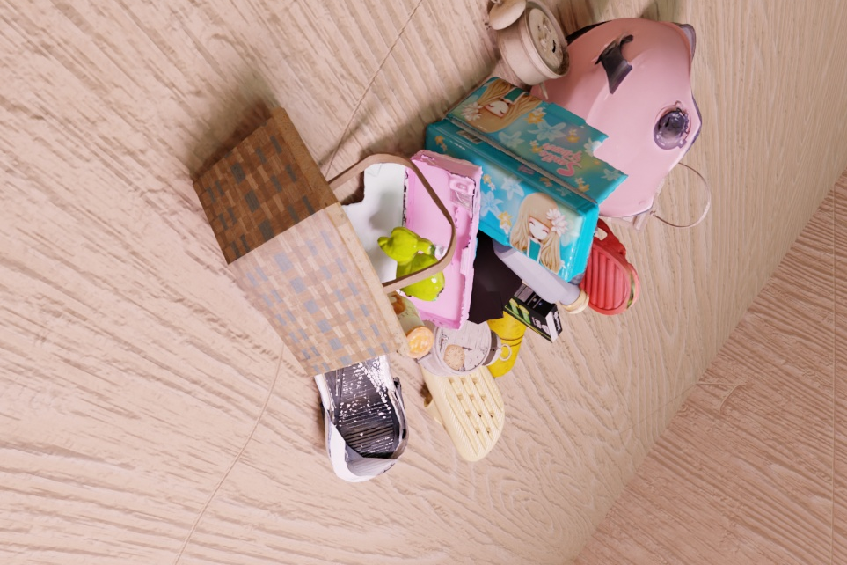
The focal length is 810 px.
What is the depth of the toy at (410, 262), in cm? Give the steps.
Edge pixels: (396, 227), (434, 299)
Physical span ≈ 8.9 cm
Span in pixels = √((434 − 396)² + (299 − 227)²) = 81 px
Depth = focal length × physical span / span in pixels = 810 × 8.9 / 81 = 89.0 cm
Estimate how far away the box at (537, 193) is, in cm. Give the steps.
Edge pixels: (427, 126), (597, 224)
Physical span ≈ 21.5 cm
Span in pixels = √((597 − 427)² + (224 − 126)²) = 196 px
Depth = focal length × physical span / span in pixels = 810 × 21.5 / 196 = 88.9 cm
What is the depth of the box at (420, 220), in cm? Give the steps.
Edge pixels: (425, 149), (425, 320)
Physical span ≈ 19.5 cm
Span in pixels = 320 − 149 = 171 px
Depth = focal length × physical span / span in pixels = 810 × 19.5 / 171 = 92.4 cm
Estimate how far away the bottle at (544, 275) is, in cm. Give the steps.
Edge pixels: (493, 249), (588, 306)
Physical span ≈ 13.4 cm
Span in pixels = √((588 − 493)² + (306 − 249)²) = 111 px
Depth = focal length × physical span / span in pixels = 810 × 13.4 / 111 = 97.8 cm
